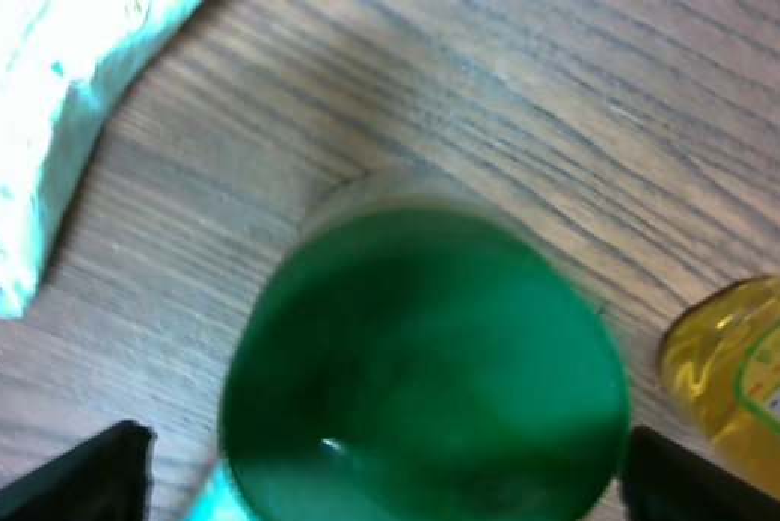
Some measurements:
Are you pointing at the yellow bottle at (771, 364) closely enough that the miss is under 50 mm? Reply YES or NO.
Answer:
NO
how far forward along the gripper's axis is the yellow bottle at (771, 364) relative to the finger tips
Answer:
39 mm
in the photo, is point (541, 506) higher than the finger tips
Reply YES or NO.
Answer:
NO
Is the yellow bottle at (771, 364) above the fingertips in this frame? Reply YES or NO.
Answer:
YES
